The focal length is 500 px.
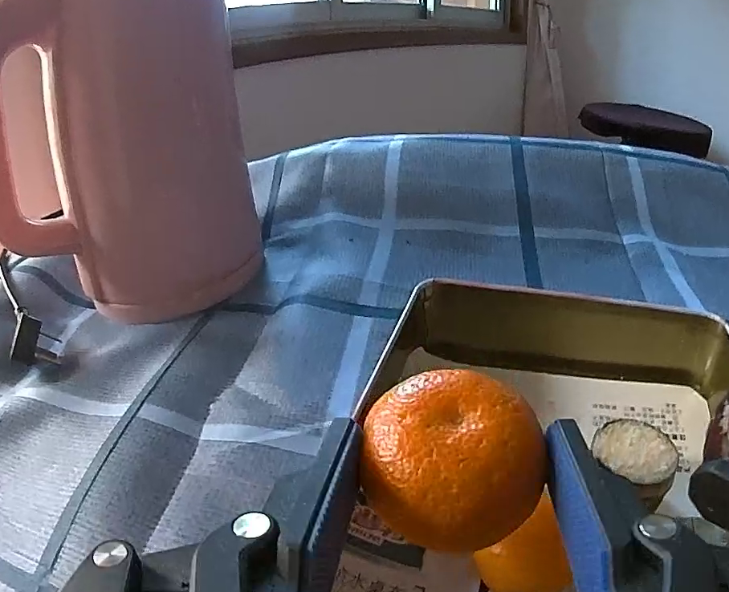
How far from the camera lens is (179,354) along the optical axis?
0.267 metres

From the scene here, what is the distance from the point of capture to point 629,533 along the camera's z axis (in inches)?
2.68

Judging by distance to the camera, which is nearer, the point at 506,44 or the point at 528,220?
the point at 528,220

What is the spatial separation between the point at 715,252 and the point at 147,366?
410mm

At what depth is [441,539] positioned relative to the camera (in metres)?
0.098

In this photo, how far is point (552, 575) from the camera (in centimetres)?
12.1

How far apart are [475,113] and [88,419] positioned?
2068 mm

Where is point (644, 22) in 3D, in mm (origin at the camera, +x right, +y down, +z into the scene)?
(1354, -1421, 1930)

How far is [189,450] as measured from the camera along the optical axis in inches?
8.06

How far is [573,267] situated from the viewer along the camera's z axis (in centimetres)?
31.9

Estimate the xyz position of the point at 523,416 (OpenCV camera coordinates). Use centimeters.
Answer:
(3.7, 2.8, 10.8)

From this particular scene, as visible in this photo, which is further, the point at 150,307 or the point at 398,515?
the point at 150,307

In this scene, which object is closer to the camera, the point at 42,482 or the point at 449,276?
the point at 42,482

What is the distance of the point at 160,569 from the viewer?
0.238ft

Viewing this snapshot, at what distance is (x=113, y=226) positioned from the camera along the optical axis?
276 millimetres

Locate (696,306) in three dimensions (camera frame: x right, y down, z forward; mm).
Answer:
(208, 6, 261)

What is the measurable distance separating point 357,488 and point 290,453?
101 millimetres

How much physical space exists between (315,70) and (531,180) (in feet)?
3.547

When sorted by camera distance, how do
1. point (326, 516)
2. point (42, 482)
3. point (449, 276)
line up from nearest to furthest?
point (326, 516)
point (42, 482)
point (449, 276)

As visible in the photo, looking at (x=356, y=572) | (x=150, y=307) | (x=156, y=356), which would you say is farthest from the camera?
(x=150, y=307)

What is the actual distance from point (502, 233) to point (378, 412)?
0.268 m

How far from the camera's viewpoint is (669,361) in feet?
0.681

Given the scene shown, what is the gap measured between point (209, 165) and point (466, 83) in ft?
6.054
